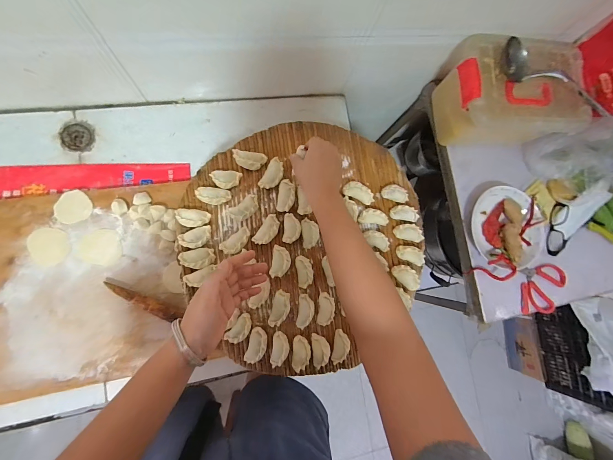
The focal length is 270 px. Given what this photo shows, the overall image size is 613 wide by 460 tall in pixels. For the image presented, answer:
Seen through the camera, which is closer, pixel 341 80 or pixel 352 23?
pixel 352 23

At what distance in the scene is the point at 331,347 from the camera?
19.43 inches

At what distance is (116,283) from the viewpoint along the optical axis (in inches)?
21.08

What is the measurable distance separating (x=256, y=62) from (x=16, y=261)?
0.613 meters

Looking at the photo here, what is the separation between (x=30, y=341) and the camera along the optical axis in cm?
50.9

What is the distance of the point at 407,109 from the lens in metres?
0.846

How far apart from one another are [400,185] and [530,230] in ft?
1.274

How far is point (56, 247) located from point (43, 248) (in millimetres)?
21

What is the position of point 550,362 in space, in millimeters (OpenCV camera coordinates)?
(1132, 616, 1272)

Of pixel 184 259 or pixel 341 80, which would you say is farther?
pixel 341 80

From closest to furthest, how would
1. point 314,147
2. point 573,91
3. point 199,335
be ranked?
1. point 199,335
2. point 314,147
3. point 573,91

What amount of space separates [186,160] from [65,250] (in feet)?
0.935

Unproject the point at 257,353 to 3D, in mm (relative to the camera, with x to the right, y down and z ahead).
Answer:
(-81, 204, 454)

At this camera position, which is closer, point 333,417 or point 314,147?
point 314,147

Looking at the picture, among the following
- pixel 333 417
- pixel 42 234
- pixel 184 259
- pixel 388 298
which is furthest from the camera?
pixel 333 417

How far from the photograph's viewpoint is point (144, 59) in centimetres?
50.9

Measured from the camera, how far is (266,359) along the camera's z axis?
1.555 ft

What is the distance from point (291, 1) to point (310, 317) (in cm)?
60.6

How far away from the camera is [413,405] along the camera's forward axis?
0.273 metres

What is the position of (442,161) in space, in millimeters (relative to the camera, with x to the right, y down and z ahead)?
(350, -176, 702)

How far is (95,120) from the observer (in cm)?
58.1

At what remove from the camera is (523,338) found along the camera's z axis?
139.2cm

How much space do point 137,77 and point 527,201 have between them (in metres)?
0.907
